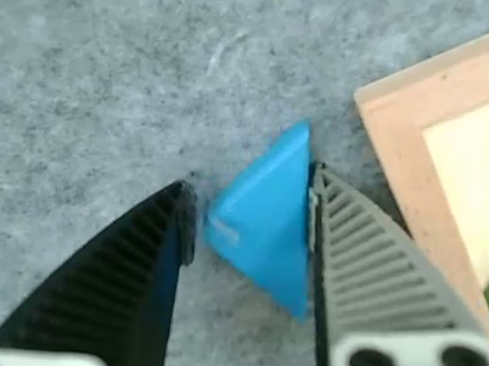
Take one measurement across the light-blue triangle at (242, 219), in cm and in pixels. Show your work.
True size ≈ 2.1 cm
Edge pixels: (205, 219), (307, 220)
Apparent size = √((307 - 205)² + (220 - 219)²) = 102 px
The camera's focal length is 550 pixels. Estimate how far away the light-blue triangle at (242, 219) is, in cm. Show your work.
Depth = focal length · true size / apparent size = 550 · 2.1 / 102 = 11.3 cm
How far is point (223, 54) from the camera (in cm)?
10.2
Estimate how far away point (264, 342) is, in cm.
13.1
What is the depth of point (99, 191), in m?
0.114
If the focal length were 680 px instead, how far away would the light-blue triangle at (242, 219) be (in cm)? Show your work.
Depth = focal length · true size / apparent size = 680 · 2.1 / 102 = 14.0 cm
